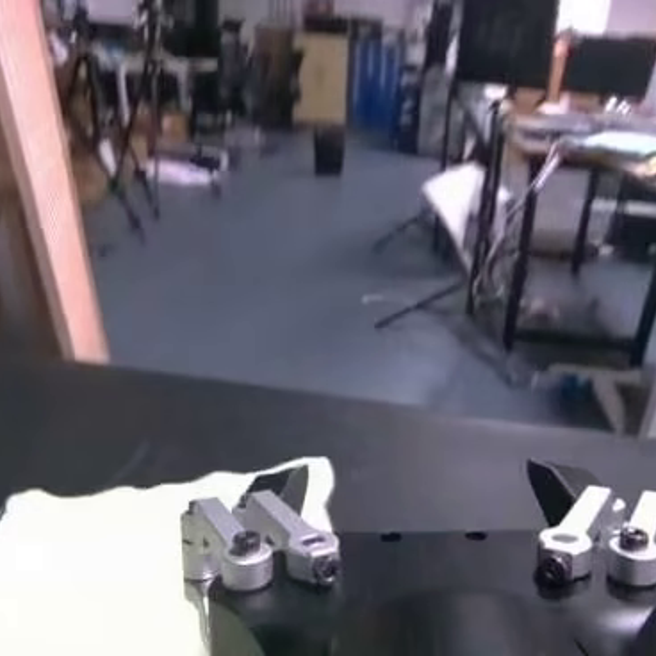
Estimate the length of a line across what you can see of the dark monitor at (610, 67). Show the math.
Real size ≈ 31.0 cm
Opposite edges: (609, 97), (612, 38)
Size in the image = √((612 - 609)² + (97 - 38)²) = 59 px
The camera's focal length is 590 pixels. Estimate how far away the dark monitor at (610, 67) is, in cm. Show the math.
Distance = focal length · real size / size in the image = 590 · 31.0 / 59 = 310.0 cm
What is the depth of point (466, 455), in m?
0.363
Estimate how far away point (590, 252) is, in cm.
341.0
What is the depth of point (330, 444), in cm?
36.3
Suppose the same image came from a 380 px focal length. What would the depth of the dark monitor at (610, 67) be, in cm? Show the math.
Distance = focal length · real size / size in the image = 380 · 31.0 / 59 = 199.7 cm
